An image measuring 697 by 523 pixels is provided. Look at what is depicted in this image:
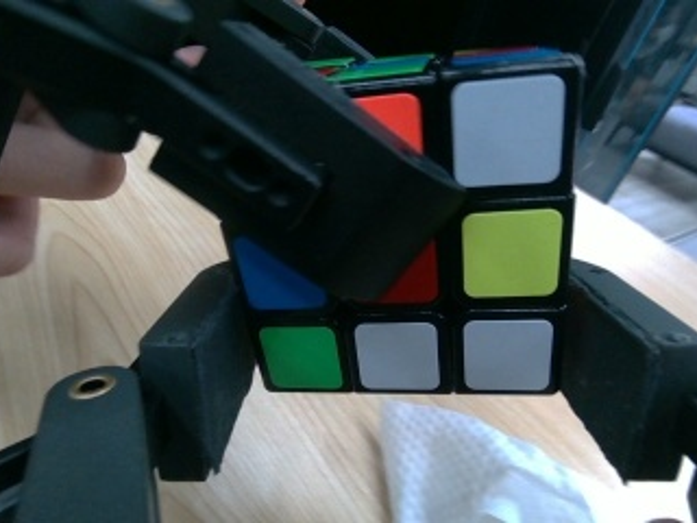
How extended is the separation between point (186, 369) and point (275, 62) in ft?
0.142

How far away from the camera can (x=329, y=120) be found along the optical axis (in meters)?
0.061

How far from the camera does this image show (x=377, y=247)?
0.234ft

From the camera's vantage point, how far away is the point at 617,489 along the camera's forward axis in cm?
19.8

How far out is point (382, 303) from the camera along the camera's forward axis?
83mm

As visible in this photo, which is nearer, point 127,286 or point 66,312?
point 66,312

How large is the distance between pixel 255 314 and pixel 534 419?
17.9 centimetres

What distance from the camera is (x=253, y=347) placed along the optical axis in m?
0.091

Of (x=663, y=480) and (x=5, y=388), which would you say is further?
(x=5, y=388)

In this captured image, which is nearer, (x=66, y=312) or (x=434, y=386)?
(x=434, y=386)

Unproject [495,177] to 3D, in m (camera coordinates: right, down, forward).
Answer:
(0.023, -0.013, 0.072)

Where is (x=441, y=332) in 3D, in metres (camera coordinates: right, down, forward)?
(0.017, 0.013, 0.084)

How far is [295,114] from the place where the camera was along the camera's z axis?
0.199ft

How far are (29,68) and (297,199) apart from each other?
0.110 ft

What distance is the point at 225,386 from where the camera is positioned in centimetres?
7.8

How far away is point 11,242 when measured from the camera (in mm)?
126

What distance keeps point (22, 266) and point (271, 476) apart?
103 mm

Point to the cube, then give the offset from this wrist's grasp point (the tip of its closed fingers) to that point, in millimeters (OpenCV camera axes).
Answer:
(510, 251), offset (15, -8, -36)
